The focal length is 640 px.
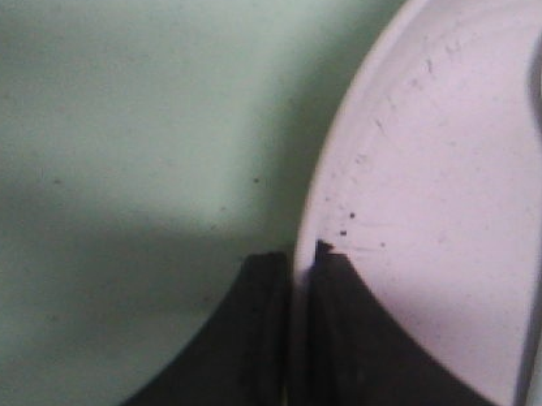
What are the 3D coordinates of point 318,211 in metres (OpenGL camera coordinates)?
(0.009, -0.002, -0.125)

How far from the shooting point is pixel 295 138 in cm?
14.5

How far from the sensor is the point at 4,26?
0.117m

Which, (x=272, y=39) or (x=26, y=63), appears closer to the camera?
(x=26, y=63)

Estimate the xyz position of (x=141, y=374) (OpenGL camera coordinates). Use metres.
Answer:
(-0.024, -0.031, -0.123)

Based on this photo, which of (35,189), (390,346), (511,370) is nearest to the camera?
(390,346)

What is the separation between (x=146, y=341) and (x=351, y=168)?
0.058 meters

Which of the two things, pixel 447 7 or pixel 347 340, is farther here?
pixel 447 7

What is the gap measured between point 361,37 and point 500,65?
0.041 metres

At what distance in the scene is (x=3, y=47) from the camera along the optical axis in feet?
0.381

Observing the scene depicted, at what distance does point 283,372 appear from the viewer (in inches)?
4.36

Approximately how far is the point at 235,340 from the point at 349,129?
6.5cm

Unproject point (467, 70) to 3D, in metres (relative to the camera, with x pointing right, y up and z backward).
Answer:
(0.051, 0.035, -0.164)

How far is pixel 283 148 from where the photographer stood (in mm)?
143

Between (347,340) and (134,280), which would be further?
(134,280)

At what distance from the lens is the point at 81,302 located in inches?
4.67

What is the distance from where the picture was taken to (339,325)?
0.093 m

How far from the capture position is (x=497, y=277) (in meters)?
0.169

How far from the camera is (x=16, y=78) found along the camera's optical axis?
0.117 meters

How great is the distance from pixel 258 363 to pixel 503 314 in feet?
0.352

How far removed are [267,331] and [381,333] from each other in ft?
0.054

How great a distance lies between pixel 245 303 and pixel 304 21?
78 millimetres

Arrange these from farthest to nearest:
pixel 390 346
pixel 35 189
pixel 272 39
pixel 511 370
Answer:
pixel 511 370, pixel 272 39, pixel 35 189, pixel 390 346
